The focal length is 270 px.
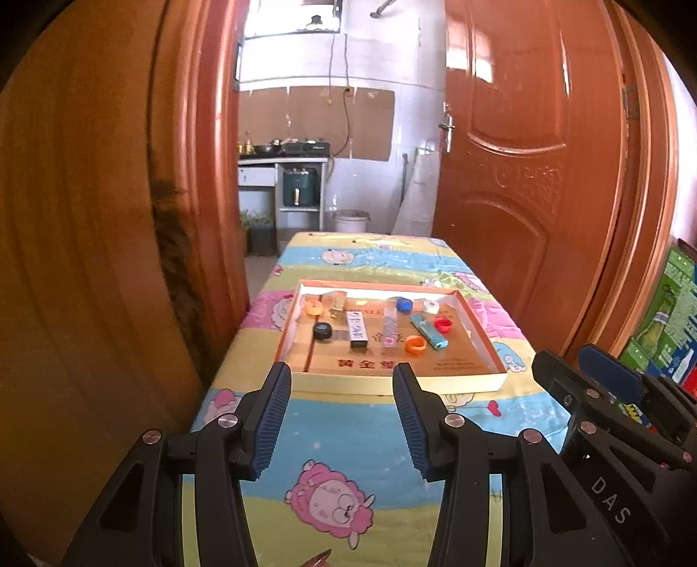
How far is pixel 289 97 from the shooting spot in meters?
1.771

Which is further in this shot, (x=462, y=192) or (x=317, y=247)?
(x=462, y=192)

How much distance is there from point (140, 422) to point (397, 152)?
239.8 centimetres

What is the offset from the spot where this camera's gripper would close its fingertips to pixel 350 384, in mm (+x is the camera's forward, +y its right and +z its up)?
(169, 8, -64)

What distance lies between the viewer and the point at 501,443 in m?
0.067

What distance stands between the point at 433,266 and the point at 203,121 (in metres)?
0.590

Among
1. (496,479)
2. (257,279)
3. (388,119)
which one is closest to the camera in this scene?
(496,479)

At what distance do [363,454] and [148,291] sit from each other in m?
0.264

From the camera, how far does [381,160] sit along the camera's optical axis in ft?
6.785

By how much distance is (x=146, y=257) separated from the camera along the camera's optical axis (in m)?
0.197

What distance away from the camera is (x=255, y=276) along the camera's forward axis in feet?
5.627

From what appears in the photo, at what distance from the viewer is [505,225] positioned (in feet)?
2.546

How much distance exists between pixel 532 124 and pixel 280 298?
880 mm

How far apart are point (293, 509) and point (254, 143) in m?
2.452

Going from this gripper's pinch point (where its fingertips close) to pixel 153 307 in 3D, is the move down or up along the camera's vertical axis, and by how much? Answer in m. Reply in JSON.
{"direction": "up", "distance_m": 0.027}

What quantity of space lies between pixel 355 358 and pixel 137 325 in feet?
0.876

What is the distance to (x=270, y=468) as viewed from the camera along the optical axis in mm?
219

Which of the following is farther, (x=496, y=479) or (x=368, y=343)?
(x=368, y=343)

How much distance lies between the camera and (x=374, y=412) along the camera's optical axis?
0.288 metres

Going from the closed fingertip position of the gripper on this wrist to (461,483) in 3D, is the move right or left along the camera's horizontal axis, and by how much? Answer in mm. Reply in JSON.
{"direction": "right", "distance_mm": 30}

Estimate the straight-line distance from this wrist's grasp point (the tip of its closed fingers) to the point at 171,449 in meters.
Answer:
0.088

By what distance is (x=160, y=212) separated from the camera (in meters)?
0.250

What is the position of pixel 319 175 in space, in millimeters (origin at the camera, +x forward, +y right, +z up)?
(1878, -181, 925)

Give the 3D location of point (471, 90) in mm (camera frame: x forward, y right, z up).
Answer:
(743, 509, 834)

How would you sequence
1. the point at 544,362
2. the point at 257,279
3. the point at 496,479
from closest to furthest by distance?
the point at 544,362
the point at 496,479
the point at 257,279

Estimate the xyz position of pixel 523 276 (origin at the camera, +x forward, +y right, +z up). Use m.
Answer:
(0.724, 0.578, 0.071)

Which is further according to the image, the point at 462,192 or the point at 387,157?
the point at 387,157
